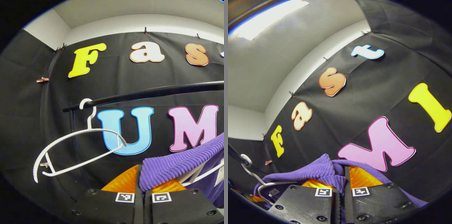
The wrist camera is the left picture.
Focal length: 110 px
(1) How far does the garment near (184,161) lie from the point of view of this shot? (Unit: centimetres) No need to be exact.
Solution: Approximately 8 centimetres.
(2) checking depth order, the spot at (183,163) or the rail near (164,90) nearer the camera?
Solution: The nearer one is the spot at (183,163).
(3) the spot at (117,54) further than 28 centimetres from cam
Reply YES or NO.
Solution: YES
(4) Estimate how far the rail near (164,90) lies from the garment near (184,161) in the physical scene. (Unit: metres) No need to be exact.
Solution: About 0.13 metres.
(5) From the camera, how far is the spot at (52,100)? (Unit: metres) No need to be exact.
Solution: About 0.80 metres from the camera.
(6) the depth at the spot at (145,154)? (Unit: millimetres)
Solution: 547 millimetres from the camera.
